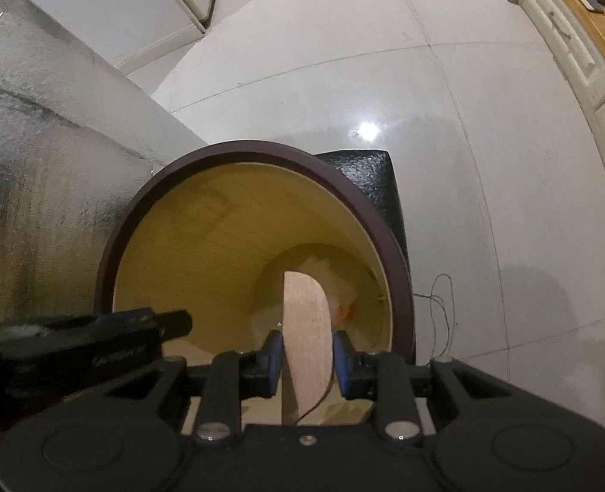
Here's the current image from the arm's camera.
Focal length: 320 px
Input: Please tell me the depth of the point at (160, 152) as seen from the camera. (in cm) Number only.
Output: 45.8
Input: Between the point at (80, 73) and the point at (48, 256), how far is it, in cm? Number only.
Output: 24.7
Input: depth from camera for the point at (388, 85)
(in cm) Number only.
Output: 72.8
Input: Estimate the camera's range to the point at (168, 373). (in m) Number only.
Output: 0.078
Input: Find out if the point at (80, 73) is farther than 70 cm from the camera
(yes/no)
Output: no
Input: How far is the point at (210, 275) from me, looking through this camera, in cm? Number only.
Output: 37.0
